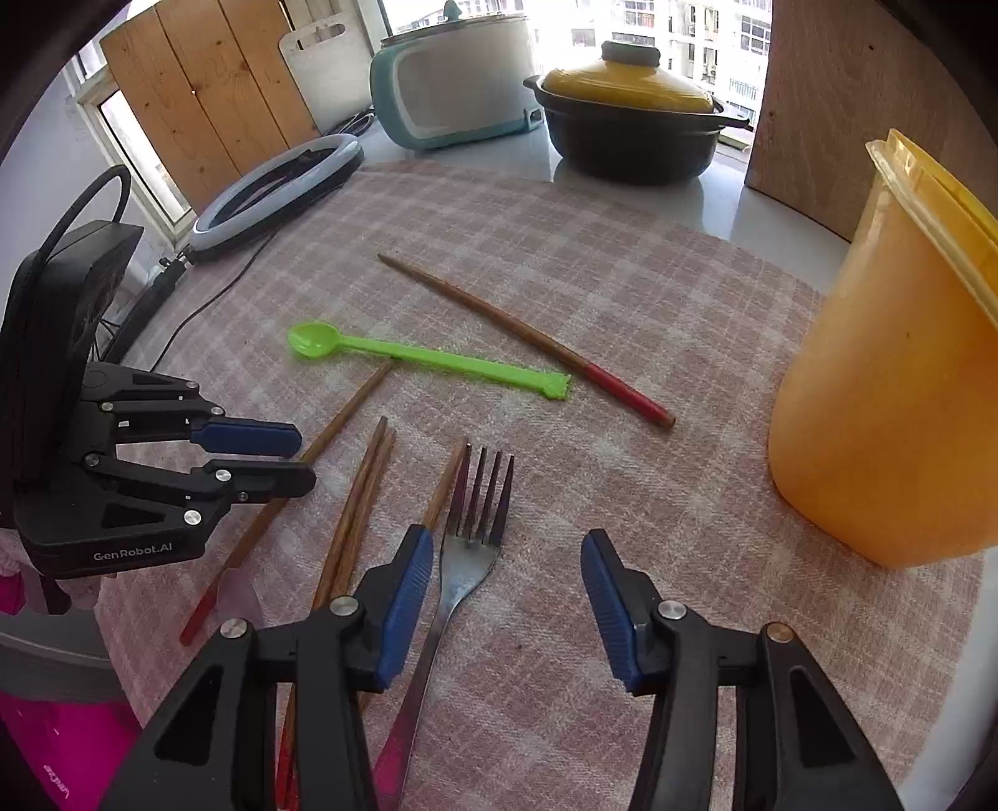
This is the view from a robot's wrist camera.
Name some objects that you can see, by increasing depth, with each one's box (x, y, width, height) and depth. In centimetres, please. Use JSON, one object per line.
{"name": "metal fork", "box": [373, 444, 141, 367], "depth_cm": 15.0}
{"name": "wooden chopstick", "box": [275, 416, 119, 392], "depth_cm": 15.6}
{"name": "wooden chopstick", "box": [358, 437, 110, 277], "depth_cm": 16.2}
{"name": "wooden chopstick", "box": [180, 360, 215, 286], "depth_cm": 17.0}
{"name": "green plastic spoon", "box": [288, 322, 283, 77], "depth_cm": 21.1}
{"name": "black pot", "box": [523, 76, 227, 109], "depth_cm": 21.5}
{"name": "white ring light", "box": [189, 134, 174, 126], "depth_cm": 29.2}

